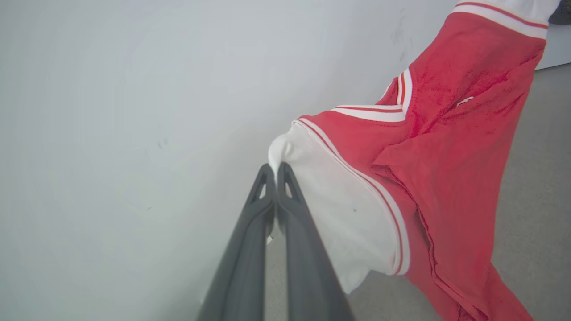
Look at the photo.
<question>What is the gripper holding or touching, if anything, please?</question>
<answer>white part of a garment</answer>
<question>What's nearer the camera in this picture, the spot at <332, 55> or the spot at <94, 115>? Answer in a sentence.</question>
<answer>Pretty sure it's the spot at <94, 115>.</answer>
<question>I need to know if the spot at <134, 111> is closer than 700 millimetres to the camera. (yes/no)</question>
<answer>Yes.</answer>
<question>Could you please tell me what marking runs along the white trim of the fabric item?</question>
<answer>a thin red stripe</answer>
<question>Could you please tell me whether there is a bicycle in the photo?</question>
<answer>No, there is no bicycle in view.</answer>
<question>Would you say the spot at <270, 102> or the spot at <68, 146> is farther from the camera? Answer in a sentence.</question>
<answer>The spot at <270, 102>, it's more distant.</answer>
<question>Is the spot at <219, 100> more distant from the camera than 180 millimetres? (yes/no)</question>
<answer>Yes.</answer>
